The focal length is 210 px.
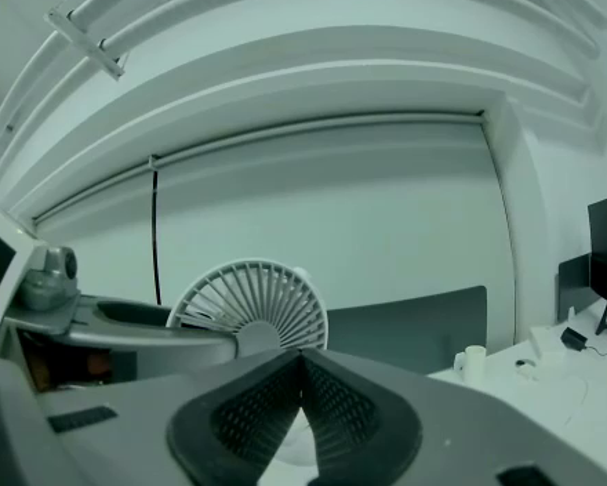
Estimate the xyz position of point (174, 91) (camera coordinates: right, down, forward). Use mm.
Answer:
(-609, -718, 774)

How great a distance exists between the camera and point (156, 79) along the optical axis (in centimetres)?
68.0

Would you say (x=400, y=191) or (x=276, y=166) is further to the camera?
(x=276, y=166)

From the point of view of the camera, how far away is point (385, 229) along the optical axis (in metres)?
0.81

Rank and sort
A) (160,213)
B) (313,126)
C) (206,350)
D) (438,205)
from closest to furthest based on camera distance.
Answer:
(206,350) → (438,205) → (313,126) → (160,213)

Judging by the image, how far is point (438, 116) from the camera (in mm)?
803

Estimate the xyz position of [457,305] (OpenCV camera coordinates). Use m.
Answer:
(0.446, 0.180, 0.506)

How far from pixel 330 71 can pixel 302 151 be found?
350 mm

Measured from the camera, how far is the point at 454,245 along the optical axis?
76.7 cm

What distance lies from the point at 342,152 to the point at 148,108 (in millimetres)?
982

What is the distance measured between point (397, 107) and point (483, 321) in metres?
0.93

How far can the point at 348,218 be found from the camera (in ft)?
2.71

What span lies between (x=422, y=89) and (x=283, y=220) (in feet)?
2.70

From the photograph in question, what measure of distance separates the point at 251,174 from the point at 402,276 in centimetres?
77.4

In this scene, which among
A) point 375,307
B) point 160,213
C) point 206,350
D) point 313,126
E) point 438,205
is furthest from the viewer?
point 160,213

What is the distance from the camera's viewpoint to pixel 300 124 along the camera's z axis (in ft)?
2.83

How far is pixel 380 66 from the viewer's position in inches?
26.22

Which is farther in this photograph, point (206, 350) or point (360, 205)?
point (360, 205)

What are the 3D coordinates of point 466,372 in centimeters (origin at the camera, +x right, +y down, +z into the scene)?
(43.2, 33.8, 40.6)

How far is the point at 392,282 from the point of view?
78.2cm

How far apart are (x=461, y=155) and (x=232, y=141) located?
1079mm

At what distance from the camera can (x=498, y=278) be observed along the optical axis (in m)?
0.73

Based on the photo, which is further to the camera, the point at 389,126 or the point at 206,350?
the point at 389,126
